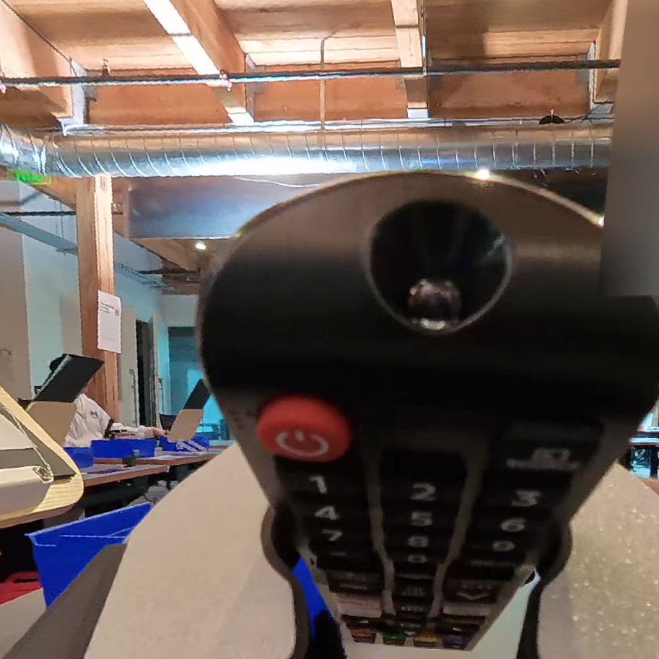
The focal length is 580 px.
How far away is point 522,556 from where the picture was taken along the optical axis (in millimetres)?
82

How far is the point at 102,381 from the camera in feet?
15.496

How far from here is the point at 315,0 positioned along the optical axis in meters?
4.087

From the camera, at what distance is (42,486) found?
1.228ft

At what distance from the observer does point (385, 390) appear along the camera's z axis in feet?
0.192

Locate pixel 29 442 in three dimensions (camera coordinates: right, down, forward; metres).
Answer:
(-0.204, 0.088, 0.434)

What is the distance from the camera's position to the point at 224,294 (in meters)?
0.060

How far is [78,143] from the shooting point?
180.93 inches

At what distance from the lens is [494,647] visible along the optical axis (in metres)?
0.462

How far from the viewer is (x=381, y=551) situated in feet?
0.285
